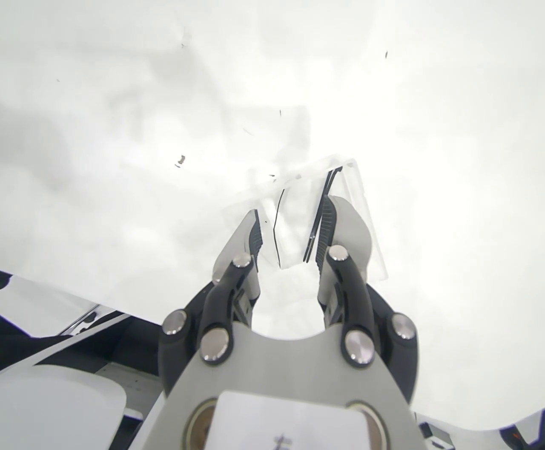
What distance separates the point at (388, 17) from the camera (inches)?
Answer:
approx. 4.6 inches
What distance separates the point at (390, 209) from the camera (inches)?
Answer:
approx. 6.4 inches
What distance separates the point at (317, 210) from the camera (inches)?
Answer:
approx. 6.5 inches
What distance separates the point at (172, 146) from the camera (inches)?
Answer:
approx. 6.0 inches
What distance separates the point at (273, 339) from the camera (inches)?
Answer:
approx. 2.4 inches
